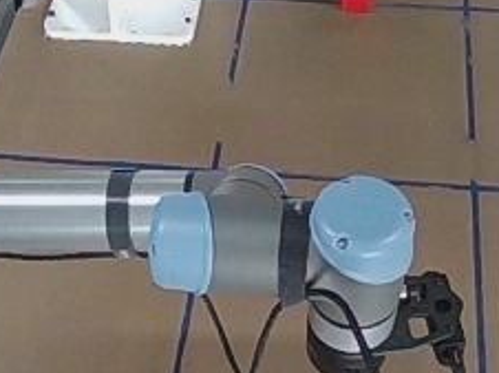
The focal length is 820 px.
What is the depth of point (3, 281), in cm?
114.8
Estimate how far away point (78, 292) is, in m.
1.135
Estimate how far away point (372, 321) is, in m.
0.640
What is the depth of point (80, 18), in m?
1.426
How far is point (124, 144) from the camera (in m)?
1.286
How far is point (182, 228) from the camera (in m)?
0.591
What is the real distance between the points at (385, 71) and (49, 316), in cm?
66.3
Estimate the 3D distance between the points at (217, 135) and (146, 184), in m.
0.583
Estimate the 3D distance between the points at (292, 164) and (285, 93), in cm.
14.9
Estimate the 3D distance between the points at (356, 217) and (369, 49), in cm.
87.5
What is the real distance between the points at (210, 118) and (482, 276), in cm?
50.0
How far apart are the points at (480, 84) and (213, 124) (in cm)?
44.6
